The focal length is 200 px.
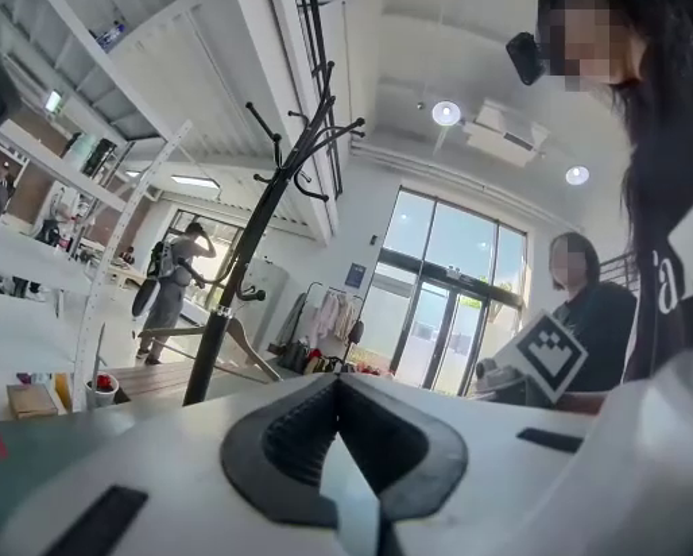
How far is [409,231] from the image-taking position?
4312 mm

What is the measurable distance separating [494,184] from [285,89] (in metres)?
4.757

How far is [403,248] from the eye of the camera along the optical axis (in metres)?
4.229

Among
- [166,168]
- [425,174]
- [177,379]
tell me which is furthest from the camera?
[425,174]

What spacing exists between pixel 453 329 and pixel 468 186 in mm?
3233

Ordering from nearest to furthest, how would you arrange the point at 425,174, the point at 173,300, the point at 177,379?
the point at 177,379 < the point at 173,300 < the point at 425,174

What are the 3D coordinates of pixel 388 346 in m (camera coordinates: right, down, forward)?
(0.836, 1.337, 3.875)

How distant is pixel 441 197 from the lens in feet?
14.529

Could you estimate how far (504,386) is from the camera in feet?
0.475

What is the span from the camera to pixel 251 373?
7.975 ft

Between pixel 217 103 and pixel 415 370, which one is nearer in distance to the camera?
pixel 217 103

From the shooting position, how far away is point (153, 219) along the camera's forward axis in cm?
391.1

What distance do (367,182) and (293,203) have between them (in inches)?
74.75

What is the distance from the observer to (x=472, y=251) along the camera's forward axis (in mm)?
4267

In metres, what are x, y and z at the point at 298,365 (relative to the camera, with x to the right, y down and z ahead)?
(-0.744, 1.382, 3.036)

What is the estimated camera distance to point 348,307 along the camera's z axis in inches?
143.75

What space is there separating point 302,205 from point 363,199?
5.797 feet

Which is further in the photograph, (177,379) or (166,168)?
(166,168)

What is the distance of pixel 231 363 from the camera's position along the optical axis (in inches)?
103.02

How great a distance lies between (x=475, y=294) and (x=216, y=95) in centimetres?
545.7

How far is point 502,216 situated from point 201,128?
6190 millimetres

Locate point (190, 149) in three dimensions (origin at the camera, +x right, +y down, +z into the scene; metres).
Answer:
(-2.534, -2.114, 2.462)

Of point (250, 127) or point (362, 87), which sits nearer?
point (250, 127)
